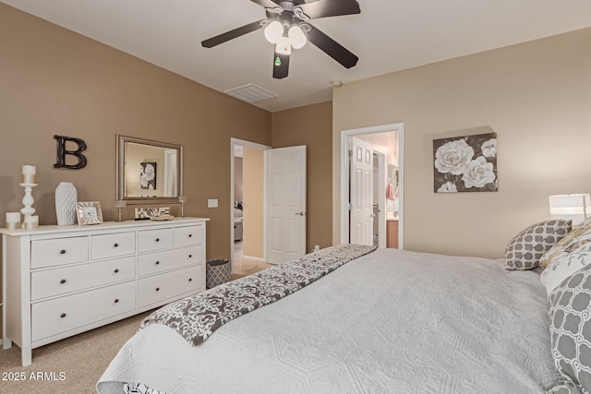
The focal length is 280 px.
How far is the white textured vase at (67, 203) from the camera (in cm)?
245.1
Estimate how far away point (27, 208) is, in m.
2.209
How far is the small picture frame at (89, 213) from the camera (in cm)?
254.3
